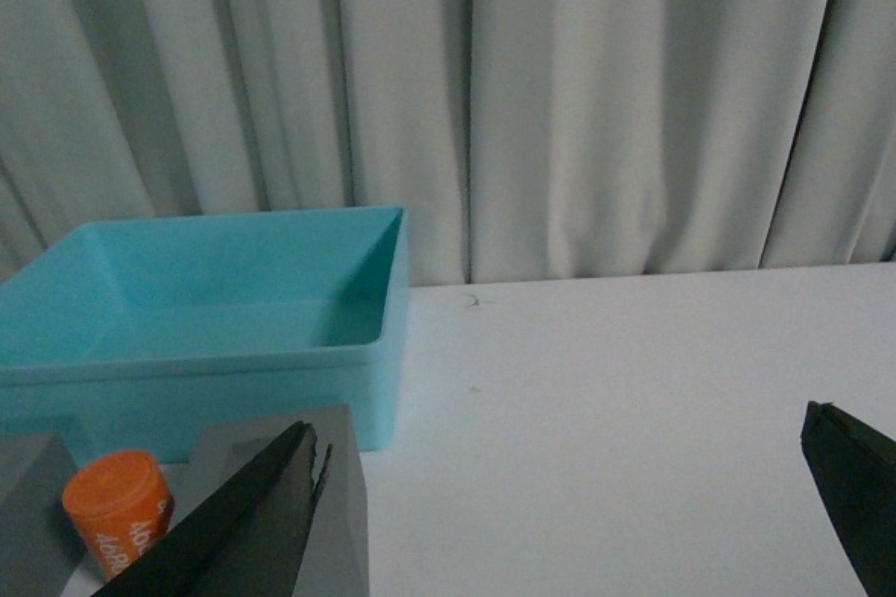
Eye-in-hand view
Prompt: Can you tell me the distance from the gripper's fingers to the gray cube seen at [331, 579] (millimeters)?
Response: approx. 281 mm

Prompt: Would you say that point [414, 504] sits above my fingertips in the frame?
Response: no

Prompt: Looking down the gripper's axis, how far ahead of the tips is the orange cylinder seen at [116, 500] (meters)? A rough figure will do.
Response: approx. 0.14 m

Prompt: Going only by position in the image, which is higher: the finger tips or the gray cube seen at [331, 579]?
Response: the finger tips

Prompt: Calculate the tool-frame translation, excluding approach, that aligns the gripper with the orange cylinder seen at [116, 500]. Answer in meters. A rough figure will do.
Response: left by 0.21 m, down by 0.19 m

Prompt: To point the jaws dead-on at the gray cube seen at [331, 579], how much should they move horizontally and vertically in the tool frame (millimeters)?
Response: left by 93 mm, down by 231 mm

